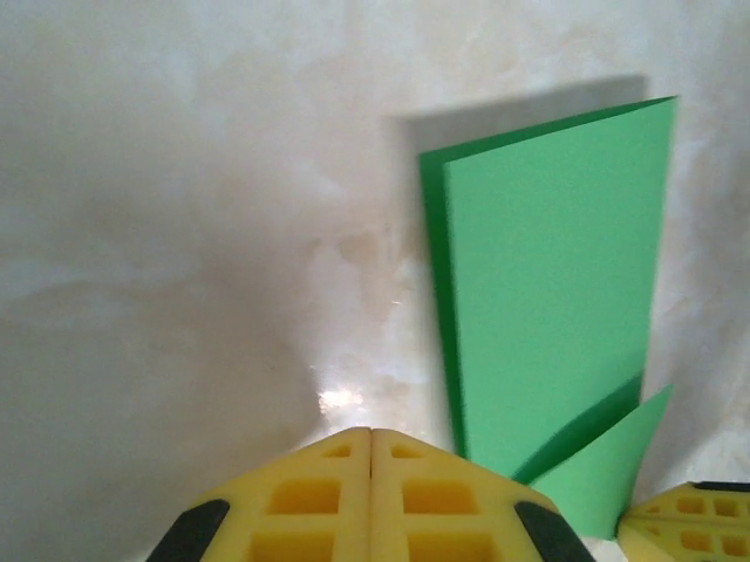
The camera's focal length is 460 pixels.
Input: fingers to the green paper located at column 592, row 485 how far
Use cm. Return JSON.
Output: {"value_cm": 12.2}
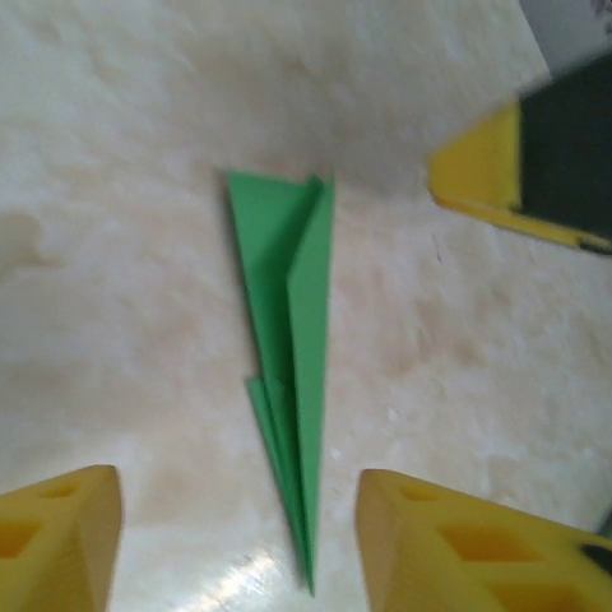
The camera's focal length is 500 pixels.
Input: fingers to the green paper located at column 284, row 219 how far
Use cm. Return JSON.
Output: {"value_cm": 18.4}
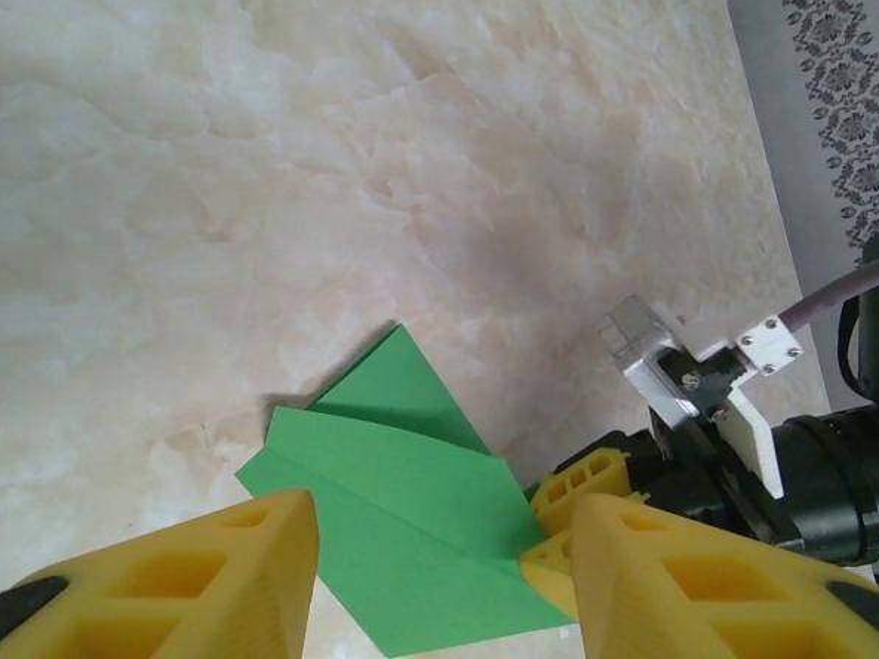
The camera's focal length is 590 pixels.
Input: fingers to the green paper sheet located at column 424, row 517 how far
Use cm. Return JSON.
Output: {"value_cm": 16.3}
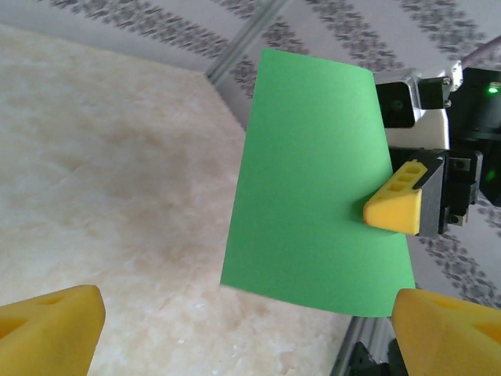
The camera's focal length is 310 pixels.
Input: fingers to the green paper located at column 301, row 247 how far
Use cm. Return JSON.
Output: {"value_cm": 12.4}
